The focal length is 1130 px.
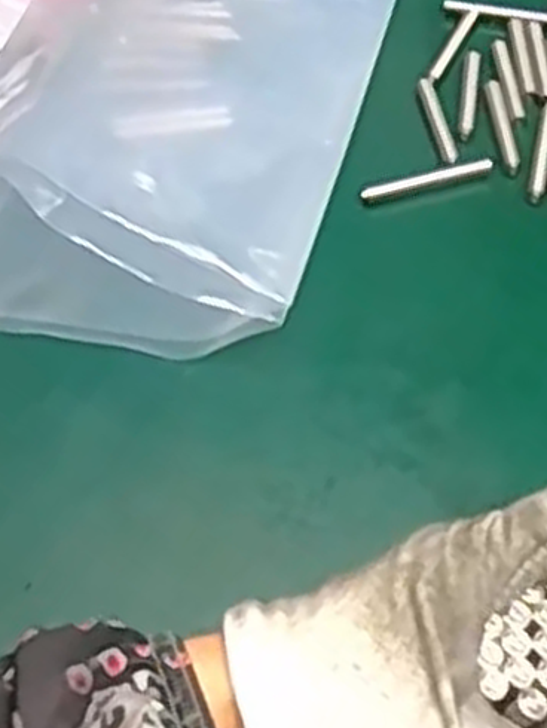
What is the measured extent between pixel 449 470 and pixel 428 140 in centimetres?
17.1

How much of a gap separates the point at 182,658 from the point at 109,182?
0.647 feet

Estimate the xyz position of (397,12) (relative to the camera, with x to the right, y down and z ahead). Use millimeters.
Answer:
(65, -182, 575)

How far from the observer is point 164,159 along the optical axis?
1.564 ft

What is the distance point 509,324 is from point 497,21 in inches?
7.68

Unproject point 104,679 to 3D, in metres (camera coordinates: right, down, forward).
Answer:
(-0.045, 0.083, 0.311)

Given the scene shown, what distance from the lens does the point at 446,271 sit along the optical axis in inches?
18.55

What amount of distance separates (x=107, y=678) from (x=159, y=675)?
0.014m

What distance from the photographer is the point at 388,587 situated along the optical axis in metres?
0.317

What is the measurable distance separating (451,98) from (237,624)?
0.299 m

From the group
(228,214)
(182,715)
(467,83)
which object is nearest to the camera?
(182,715)

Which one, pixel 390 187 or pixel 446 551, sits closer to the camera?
pixel 446 551

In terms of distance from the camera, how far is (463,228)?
0.485 m

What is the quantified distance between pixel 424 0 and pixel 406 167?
0.133m

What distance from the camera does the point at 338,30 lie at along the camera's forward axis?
564 millimetres

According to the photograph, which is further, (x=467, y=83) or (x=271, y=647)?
(x=467, y=83)

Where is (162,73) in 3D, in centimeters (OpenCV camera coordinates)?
(-5.3, -14.0, 53.1)

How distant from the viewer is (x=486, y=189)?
0.497 metres

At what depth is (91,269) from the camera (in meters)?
0.481

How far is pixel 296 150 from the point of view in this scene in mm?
509

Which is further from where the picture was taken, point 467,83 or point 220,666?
point 467,83

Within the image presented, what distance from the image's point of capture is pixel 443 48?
556 mm

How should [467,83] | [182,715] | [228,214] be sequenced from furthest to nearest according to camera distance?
[467,83] > [228,214] > [182,715]
